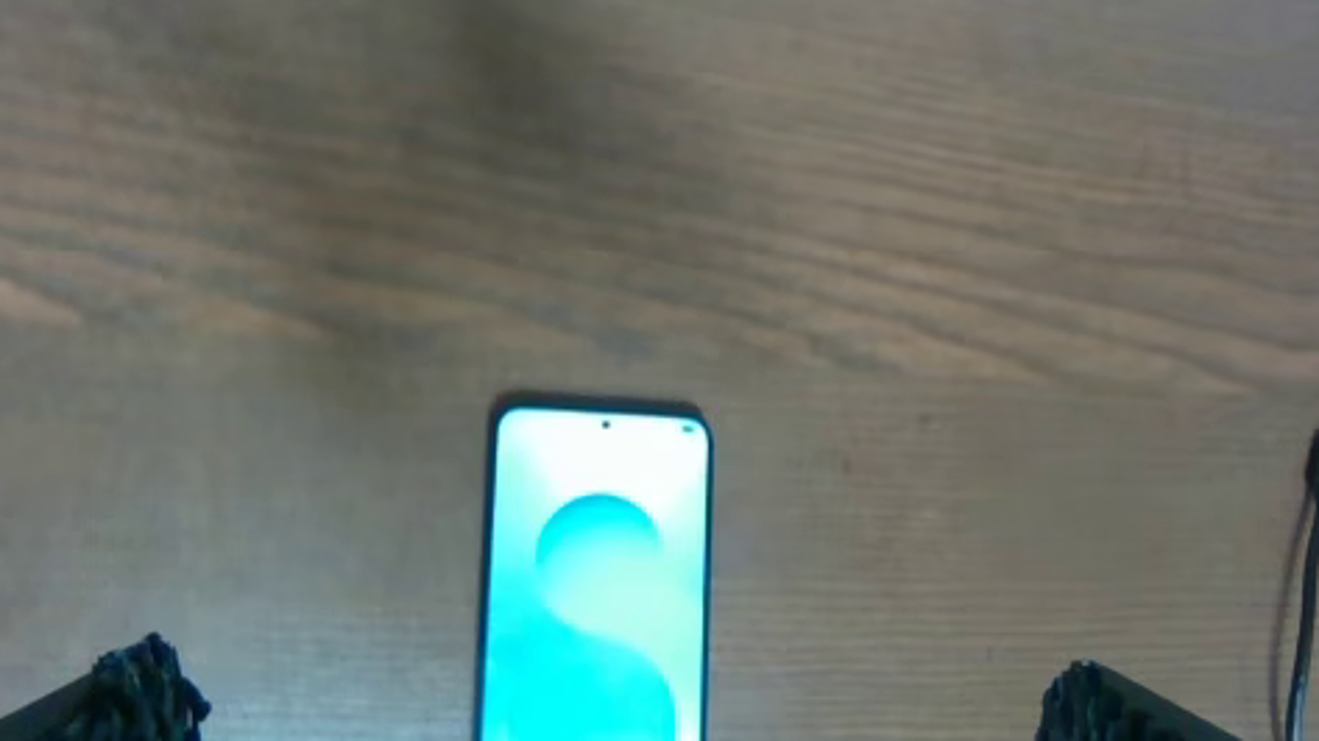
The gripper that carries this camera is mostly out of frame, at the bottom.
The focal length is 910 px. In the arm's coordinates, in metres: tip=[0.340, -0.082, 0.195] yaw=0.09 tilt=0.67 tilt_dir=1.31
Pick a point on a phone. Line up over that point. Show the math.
Phone: at (598, 502)
Where the gripper would land: (441, 599)
Error right in the picture ≈ 0.049 m
Error up in the picture ≈ 0.032 m
Picture right, in the arm's axes = (cos(yaw), sin(yaw)) = (cos(0.09), sin(0.09)) = (0.996, 0.090)
Picture up, in the arm's axes = (-sin(yaw), cos(yaw)) = (-0.090, 0.996)
Move = error right × picture right + error up × picture up = 0.049 × (0.996, 0.090) + 0.032 × (-0.090, 0.996) = (0.046, 0.036) m
Goal = tip + move = (0.340, -0.082) + (0.046, 0.036) = (0.386, -0.046) m
Distance to move = √(0.046² + 0.036²) = 0.058 m
Lined up before moving (within 0.02 m)? 0.058 ≥ 0.02, so no
